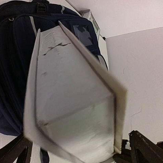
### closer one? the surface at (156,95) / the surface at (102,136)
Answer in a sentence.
Between the surface at (156,95) and the surface at (102,136), the lens is nearest to the surface at (102,136).

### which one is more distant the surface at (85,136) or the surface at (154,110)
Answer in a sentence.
Of the two, the surface at (85,136) and the surface at (154,110), the farther is the surface at (154,110).

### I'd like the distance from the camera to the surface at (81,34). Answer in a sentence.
Relative to the camera, the surface at (81,34) sits at a depth of 366 mm.

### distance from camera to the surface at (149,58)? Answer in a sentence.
In this image, the depth of the surface at (149,58) is roughly 743 mm.

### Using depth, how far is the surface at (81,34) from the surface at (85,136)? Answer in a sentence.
The real-world distance between the surface at (81,34) and the surface at (85,136) is approximately 347 mm.

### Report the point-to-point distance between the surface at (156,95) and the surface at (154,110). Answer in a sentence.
The Euclidean distance from the surface at (156,95) to the surface at (154,110) measures 104 mm.

